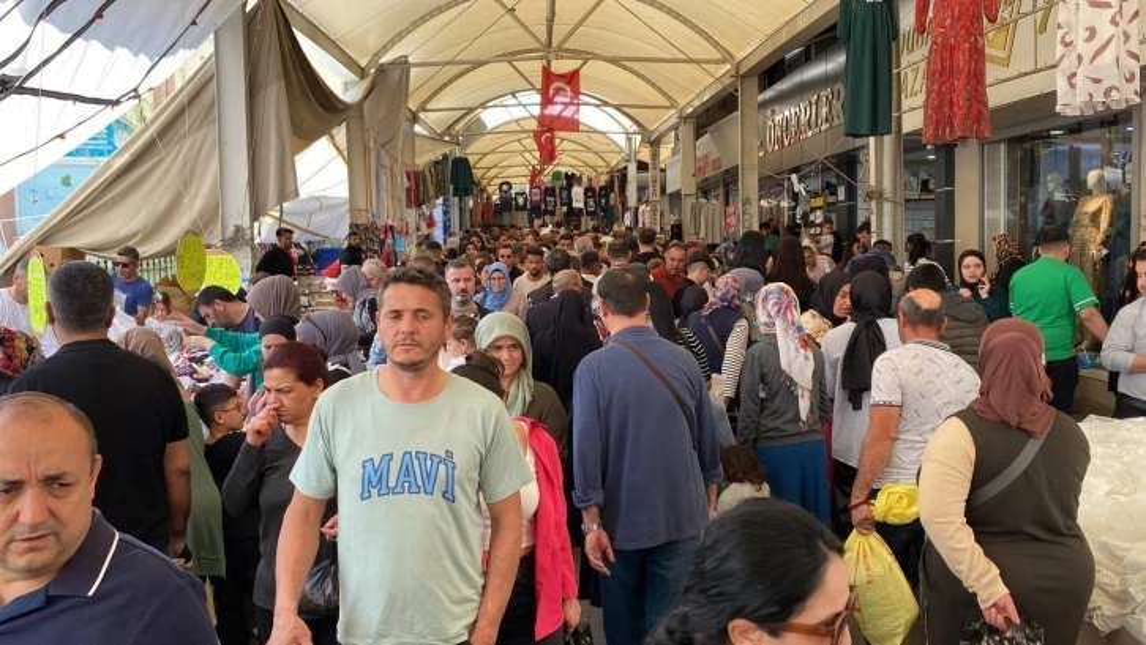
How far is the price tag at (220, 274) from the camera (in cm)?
802.3
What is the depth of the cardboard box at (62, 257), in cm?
846.9
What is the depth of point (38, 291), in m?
5.29
